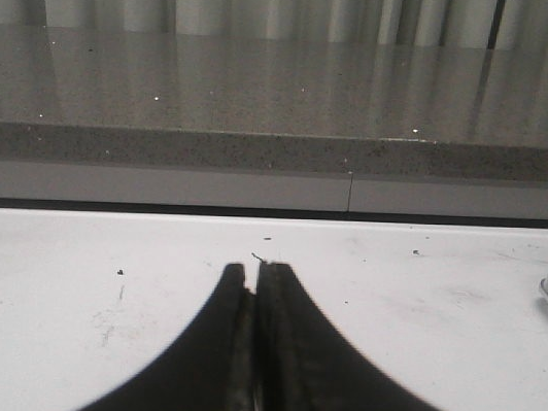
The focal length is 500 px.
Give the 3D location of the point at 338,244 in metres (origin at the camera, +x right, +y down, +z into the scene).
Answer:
(0.064, 0.039, 0.509)

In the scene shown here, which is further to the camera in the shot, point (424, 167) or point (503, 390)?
point (424, 167)

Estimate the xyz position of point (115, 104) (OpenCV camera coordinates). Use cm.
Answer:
(-18.1, -11.6, 57.2)

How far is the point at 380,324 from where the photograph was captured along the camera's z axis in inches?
15.84

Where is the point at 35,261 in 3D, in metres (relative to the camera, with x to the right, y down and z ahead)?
(-0.213, 0.049, 0.450)

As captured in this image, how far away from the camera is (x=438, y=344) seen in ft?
1.264

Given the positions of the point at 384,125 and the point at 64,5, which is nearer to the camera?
the point at 384,125

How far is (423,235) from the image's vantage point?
536 millimetres

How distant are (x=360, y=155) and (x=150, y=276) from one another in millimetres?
240

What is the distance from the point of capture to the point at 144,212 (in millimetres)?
551

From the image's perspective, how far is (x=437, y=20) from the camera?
109.3 centimetres

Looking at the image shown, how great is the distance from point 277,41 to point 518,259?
723 millimetres

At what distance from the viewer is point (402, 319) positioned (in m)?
0.409

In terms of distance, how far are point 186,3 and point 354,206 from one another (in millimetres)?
728

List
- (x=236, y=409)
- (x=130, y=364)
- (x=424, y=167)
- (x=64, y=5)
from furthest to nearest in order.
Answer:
(x=64, y=5)
(x=424, y=167)
(x=130, y=364)
(x=236, y=409)

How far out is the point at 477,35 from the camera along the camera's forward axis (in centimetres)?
109.8

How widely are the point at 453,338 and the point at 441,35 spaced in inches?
35.72

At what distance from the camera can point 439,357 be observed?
0.373 metres

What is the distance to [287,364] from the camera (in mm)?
80

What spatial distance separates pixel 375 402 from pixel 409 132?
50.0 centimetres

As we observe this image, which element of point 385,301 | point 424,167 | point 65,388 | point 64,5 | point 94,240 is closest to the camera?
point 65,388

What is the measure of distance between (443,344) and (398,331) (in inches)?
1.30

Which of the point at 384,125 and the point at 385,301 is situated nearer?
the point at 385,301
